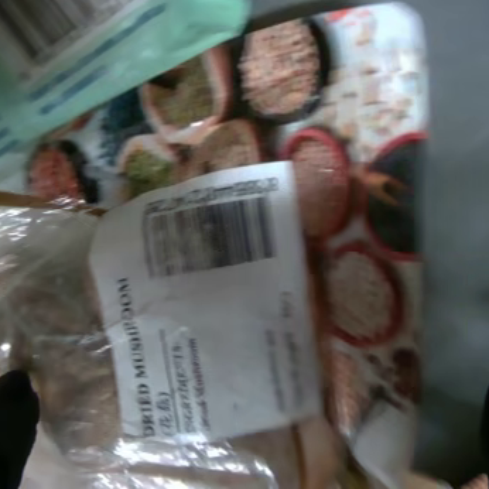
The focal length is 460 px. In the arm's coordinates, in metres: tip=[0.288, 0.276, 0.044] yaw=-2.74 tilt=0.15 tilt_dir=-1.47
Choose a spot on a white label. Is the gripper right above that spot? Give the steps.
White label: at (207, 305)
Going straight down, the gripper lands at: (229, 398)
Gap right in the picture: about -0.004 m
Gap up in the picture: about 0.020 m
Picture right, in the arm's axes = (cos(yaw), sin(yaw)) = (cos(-2.74), sin(-2.74)) = (-0.920, -0.391)
Picture up, in the arm's axes = (-sin(yaw), cos(yaw)) = (0.391, -0.920)
Move = gap right * picture right + gap up * picture up = -0.004 * (-0.920, -0.391) + 0.020 * (0.391, -0.920) = (0.011, -0.017) m
Goal = tip + move = (0.288, 0.276) + (0.011, -0.017) = (0.299, 0.259) m
Distance to move = sqrt(0.011^2 + (-0.017)^2) = 0.02025 m
Lined up (within 0.02 m)? 0.02025 >= 0.02, so no
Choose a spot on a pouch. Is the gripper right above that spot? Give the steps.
Pouch: at (361, 192)
Going straight down, the gripper lands at: (229, 398)
Gap right in the picture: about 0.027 m
Gap up in the picture: about 0.042 m
Picture right, in the arm's axes = (cos(yaw), sin(yaw)) = (cos(-2.74), sin(-2.74)) = (-0.920, -0.391)
Picture up, in the arm's axes = (-sin(yaw), cos(yaw)) = (0.391, -0.920)
Move = gap right * picture right + gap up * picture up = 0.027 * (-0.920, -0.391) + 0.042 * (0.391, -0.920) = (-0.008, -0.049) m
Goal = tip + move = (0.288, 0.276) + (-0.008, -0.049) = (0.280, 0.227) m
Distance to move = sqrt((-0.008)^2 + (-0.049)^2) = 0.050 m
Lined up (within 0.02 m)? 0.050 >= 0.02, so no
